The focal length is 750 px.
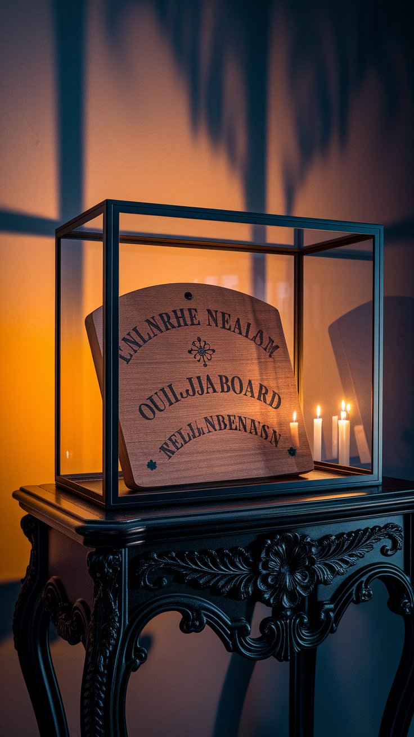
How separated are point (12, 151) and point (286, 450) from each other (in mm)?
779

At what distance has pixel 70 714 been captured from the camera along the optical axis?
1521 mm

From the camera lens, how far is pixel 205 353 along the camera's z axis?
49.4 inches

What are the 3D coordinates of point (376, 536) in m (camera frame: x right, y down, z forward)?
(0.29, 0.28, 1.26)

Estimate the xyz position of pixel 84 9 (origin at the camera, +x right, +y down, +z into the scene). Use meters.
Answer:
(-0.25, -0.73, 1.52)

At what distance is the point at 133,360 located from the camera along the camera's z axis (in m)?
1.18

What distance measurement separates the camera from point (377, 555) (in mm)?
1267

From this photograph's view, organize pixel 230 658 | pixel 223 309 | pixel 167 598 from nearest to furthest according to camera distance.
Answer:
pixel 167 598
pixel 223 309
pixel 230 658

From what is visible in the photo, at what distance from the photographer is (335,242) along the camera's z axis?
4.37ft

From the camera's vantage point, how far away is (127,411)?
116 centimetres

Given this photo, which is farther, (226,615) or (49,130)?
(49,130)

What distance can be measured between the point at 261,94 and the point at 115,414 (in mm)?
993

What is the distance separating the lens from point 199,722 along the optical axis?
5.48ft

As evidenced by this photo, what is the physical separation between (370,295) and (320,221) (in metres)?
0.16

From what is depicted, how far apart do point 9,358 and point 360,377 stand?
0.67m

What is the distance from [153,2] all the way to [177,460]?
1016 mm

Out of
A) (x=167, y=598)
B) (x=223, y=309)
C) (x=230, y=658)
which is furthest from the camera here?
(x=230, y=658)

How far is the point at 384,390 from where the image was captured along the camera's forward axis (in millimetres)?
1873

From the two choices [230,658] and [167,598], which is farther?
[230,658]

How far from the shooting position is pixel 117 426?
110cm

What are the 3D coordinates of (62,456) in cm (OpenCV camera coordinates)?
(-25, 16, 132)

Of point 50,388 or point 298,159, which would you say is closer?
point 50,388

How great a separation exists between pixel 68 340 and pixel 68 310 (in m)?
0.06
